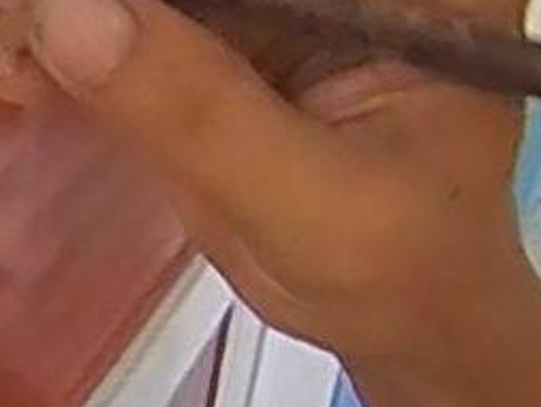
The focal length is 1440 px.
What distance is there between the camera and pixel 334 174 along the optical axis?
24.7 centimetres

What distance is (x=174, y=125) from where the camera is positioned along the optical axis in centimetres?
23.9

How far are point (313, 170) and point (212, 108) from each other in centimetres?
2.1

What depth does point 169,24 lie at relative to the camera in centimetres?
24.0

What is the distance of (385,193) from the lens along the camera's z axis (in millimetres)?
249

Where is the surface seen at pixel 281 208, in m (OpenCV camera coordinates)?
(0.002, 0.001, 0.244)

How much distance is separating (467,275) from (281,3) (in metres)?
0.070

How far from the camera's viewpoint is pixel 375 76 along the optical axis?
263 millimetres

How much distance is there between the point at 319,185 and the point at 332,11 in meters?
0.029

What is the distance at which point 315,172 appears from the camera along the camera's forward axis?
24.5cm

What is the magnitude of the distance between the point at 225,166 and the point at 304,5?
30mm

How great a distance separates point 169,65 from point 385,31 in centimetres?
3.8

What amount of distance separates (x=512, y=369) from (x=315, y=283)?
0.076m

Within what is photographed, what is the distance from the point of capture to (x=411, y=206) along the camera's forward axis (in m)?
0.253

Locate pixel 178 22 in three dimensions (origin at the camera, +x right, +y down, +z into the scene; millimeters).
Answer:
(-15, -30, 240)

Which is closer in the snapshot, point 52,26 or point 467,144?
point 52,26

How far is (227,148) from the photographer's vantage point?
0.788ft

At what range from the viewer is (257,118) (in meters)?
0.242

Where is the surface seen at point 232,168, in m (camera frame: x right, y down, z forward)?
(-0.006, -0.006, 0.241)
